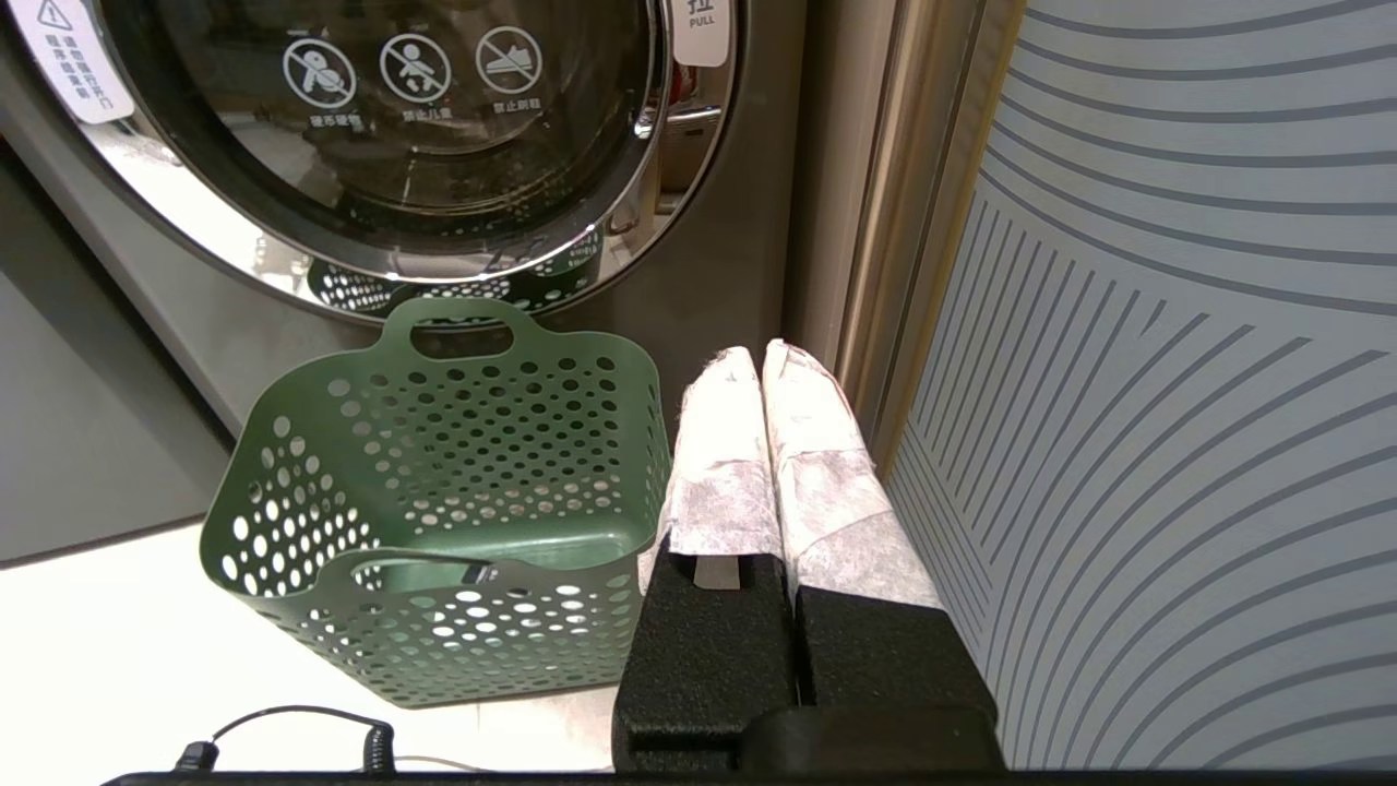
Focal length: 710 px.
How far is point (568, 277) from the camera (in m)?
0.72
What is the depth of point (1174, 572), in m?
0.26
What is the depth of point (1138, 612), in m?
0.28
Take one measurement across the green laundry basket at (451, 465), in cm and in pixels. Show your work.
True span ≈ 40.1 cm
Endpoints: (384, 697), (500, 302)
Span in pixels = √((500 - 384)² + (697 - 302)²) = 412 px
